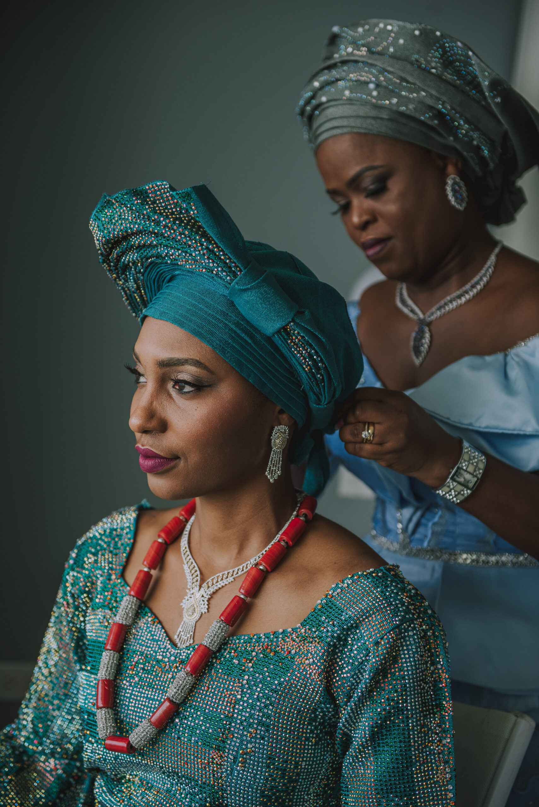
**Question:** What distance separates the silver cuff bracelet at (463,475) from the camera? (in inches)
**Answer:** It's roughly 39.5 inches from the lens.

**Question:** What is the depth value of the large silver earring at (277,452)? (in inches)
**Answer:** 37.7 inches from the camera.

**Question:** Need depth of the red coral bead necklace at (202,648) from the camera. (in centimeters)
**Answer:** Depth: 91.5 centimeters.

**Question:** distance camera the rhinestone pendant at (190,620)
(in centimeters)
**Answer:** The rhinestone pendant at (190,620) sits about 95.8 centimeters away.

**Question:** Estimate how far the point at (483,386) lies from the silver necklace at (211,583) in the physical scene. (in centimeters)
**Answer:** I get 36.6 centimeters.

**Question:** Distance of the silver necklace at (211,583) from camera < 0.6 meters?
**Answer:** nope

